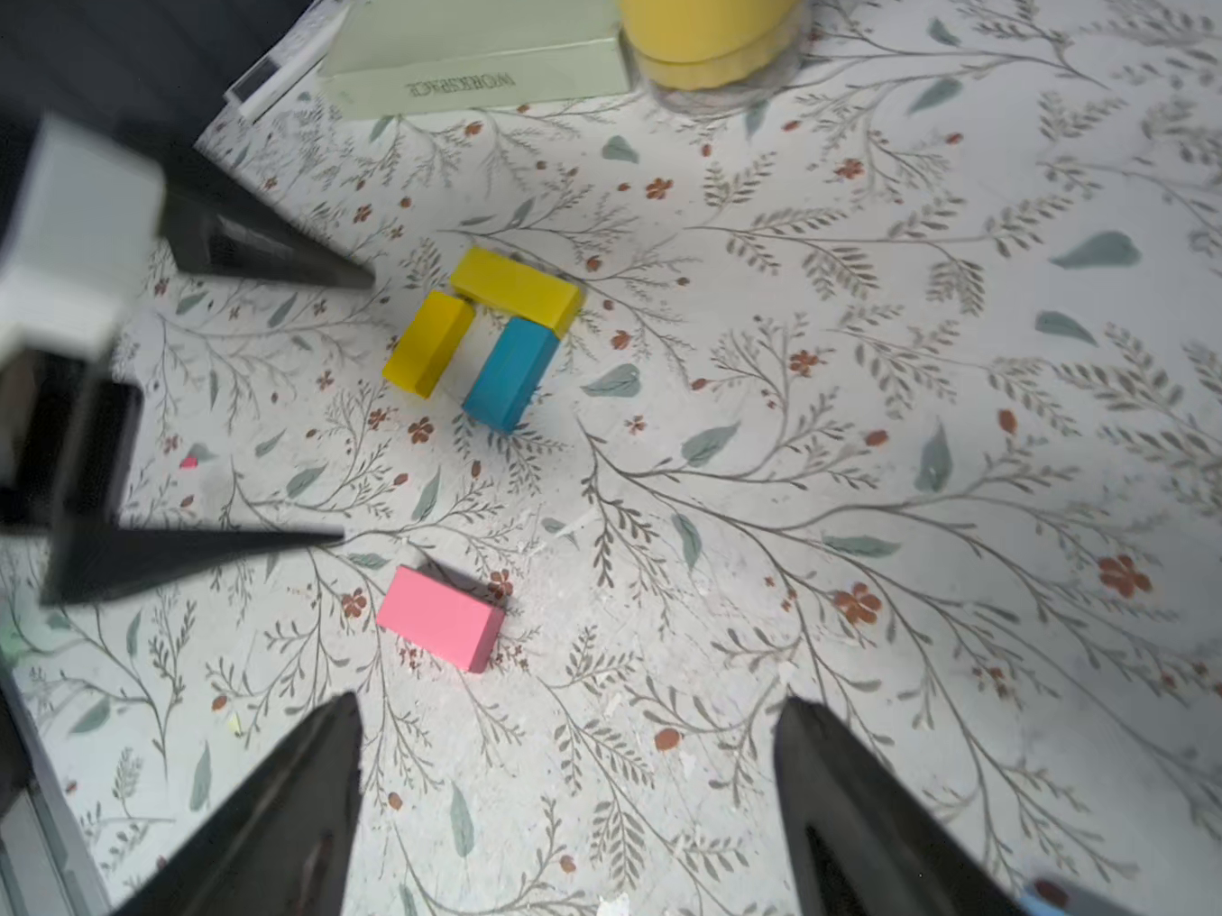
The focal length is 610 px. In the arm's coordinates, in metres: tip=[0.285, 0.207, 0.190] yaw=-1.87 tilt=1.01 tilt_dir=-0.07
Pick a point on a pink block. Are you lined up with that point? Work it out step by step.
Pink block: pixel (441, 618)
Spot straight below the gripper: (730, 748)
Error right in the image ≈ -0.130 m
Error up in the image ≈ 0.050 m
Image right, in the arm's axes = (cos(yaw), sin(yaw)) = (cos(-1.87), sin(-1.87)) = (-0.295, -0.956)
Image up, in the arm's axes = (-sin(yaw), cos(yaw)) = (0.956, -0.295)
Move = error right × image right + error up × image up = -0.130 × (-0.295, -0.956) + 0.050 × (0.956, -0.295) = (0.086, 0.110) m
Target = tip + move = (0.285, 0.207) + (0.086, 0.110) = (0.371, 0.317) m
Distance to move = √(0.086² + 0.110²) = 0.140 m
Lined up (within 0.02 m)? 0.140 ≥ 0.02, so no
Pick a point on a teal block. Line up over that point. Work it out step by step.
Teal block: pixel (510, 371)
Spot straight below the gripper: (730, 748)
Error right in the image ≈ -0.100 m
Error up in the image ≈ 0.171 m
Image right, in the arm's axes = (cos(yaw), sin(yaw)) = (cos(-1.87), sin(-1.87)) = (-0.295, -0.956)
Image up, in the arm's axes = (-sin(yaw), cos(yaw)) = (0.956, -0.295)
Move = error right × image right + error up × image up = -0.100 × (-0.295, -0.956) + 0.171 × (0.956, -0.295) = (0.193, 0.045) m
Target = tip + move = (0.285, 0.207) + (0.193, 0.045) = (0.478, 0.252) m
Distance to move = √(0.193² + 0.045²) = 0.198 m
Lined up to begin with (within 0.02 m)? 0.198 ≥ 0.02, so no
